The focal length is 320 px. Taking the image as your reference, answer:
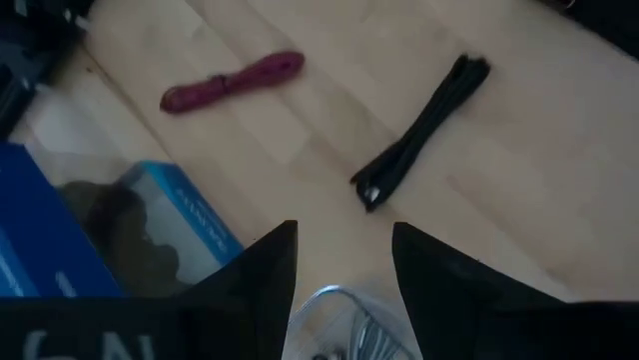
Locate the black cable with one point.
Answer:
[419,130]

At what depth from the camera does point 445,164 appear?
272mm

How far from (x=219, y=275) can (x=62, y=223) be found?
19.4 centimetres

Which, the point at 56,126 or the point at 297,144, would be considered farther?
the point at 56,126

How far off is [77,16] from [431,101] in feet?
1.50

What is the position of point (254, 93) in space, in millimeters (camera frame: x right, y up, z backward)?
(-70, 93, -334)

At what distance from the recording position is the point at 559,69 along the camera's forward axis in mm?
249

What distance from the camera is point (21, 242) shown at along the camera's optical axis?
0.18 meters

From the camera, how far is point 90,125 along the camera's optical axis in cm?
40.7

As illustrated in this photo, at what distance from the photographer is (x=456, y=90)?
0.824ft

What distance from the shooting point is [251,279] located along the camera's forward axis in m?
0.07

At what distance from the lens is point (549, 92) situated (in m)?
0.25

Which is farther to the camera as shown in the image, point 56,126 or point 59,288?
point 56,126

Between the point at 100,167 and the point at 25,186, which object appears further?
the point at 100,167

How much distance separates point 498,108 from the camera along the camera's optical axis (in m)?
0.26

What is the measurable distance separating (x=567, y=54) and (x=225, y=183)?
0.32 meters

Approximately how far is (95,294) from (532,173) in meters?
0.31

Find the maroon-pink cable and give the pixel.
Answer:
(232, 79)

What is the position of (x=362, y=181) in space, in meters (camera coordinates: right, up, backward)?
(0.034, 0.001, -0.268)
